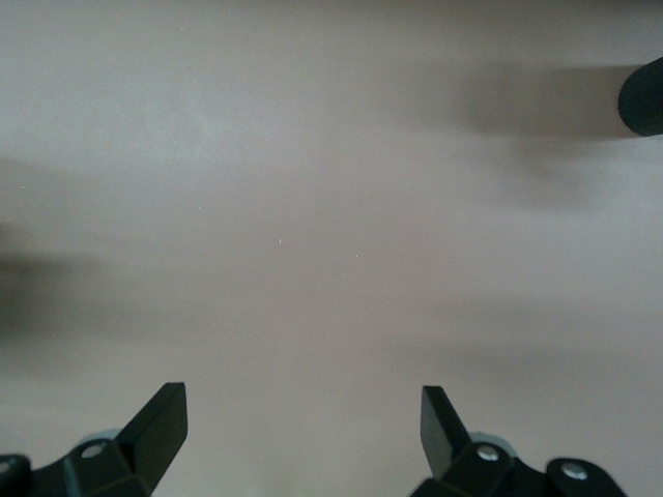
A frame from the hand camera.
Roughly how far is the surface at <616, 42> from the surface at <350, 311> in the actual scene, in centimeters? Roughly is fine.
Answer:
52 cm
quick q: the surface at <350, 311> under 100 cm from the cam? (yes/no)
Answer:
yes
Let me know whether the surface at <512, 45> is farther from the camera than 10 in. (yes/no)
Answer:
yes
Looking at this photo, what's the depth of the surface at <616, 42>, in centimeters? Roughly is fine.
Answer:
53 cm
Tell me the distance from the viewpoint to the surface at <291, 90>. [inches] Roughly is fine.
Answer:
22 in
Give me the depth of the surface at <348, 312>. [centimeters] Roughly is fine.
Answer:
61 cm
